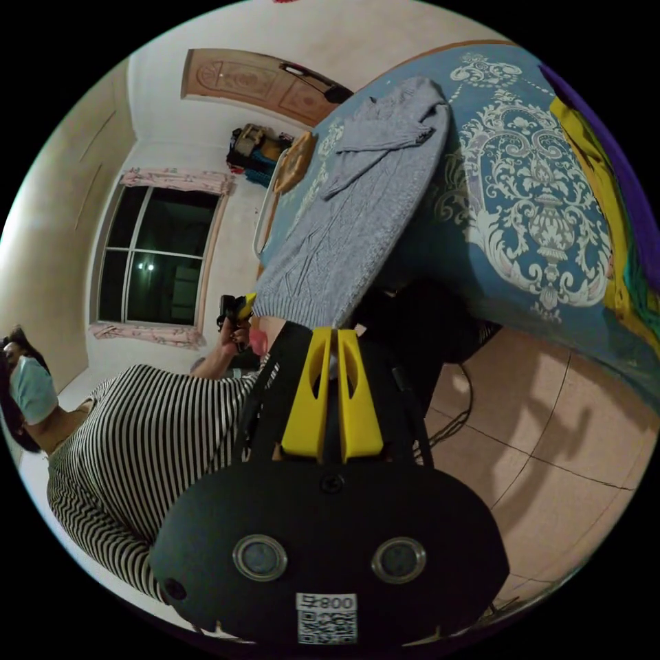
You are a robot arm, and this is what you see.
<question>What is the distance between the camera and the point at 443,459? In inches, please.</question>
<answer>About 34.9 inches.</answer>
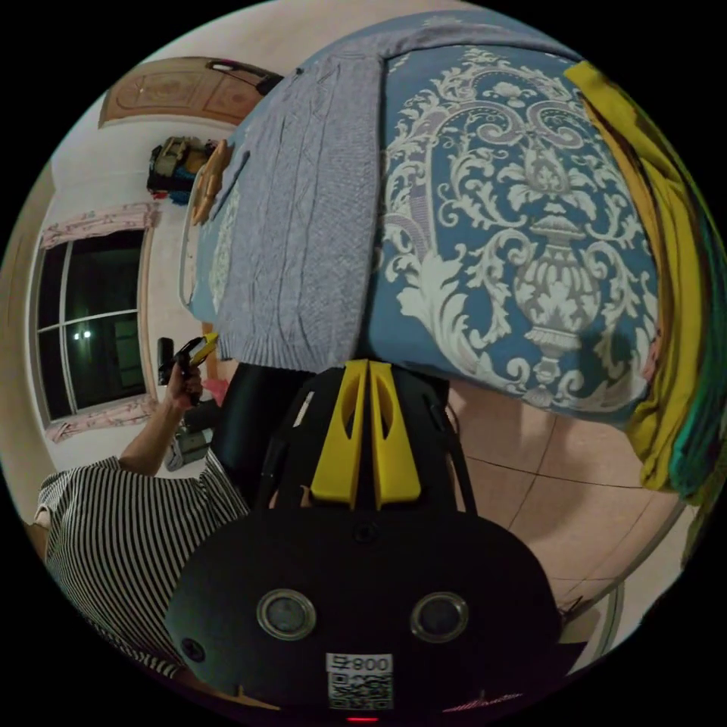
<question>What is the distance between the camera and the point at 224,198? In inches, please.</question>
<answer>About 28.8 inches.</answer>
